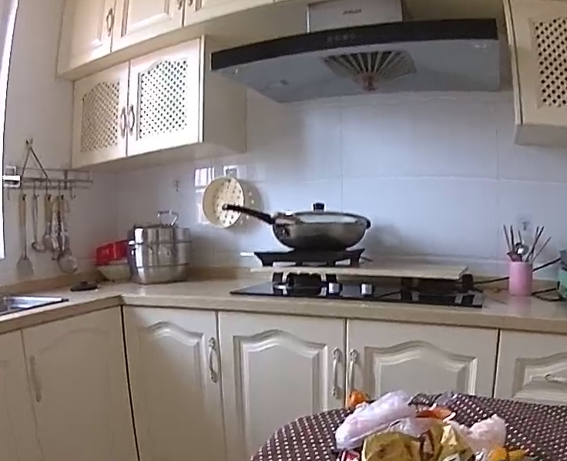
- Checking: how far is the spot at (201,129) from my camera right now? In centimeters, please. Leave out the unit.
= 179.6
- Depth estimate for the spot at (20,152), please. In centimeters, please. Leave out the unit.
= 184.2
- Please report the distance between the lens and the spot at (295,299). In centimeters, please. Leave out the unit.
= 134.7
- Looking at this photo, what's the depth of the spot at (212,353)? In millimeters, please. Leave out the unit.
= 1462
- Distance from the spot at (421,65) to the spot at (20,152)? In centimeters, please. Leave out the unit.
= 162.4
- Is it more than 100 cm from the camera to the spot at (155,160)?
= Yes
